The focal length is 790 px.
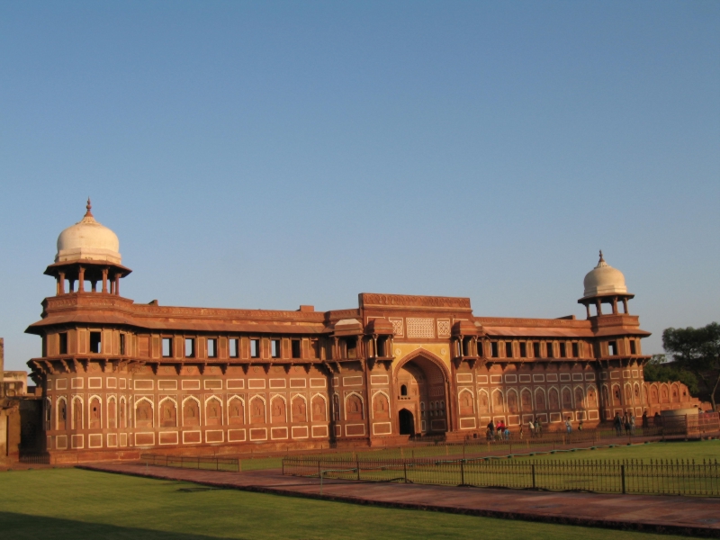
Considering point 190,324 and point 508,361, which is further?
point 508,361

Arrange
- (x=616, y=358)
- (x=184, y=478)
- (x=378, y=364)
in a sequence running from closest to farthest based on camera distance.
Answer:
(x=184, y=478)
(x=378, y=364)
(x=616, y=358)

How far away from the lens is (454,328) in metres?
46.5

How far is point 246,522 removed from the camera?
46.8 feet

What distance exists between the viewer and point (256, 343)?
42406 millimetres

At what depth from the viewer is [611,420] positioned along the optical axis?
168 feet

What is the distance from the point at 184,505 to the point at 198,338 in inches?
927

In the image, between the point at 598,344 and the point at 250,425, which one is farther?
the point at 598,344

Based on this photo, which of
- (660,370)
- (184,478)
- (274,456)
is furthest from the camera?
(660,370)

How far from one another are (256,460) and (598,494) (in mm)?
20489

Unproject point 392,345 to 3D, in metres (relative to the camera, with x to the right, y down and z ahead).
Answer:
(1.85, 4.23, 44.62)

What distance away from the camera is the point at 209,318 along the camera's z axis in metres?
40.9

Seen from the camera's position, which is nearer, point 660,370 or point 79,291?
point 79,291

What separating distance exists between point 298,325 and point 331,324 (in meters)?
1.93

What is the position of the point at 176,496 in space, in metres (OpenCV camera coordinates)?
(-4.43, 5.48, 19.17)

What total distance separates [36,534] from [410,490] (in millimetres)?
7952

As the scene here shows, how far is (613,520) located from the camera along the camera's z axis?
484 inches

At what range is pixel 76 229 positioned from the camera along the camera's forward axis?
37.9 m

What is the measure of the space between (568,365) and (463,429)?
9.98 m

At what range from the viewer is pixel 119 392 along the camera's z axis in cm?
3659

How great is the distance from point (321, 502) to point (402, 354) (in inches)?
1112

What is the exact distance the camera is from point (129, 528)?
13984 mm

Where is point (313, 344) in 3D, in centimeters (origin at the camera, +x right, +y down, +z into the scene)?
(-256, 410, 4378)
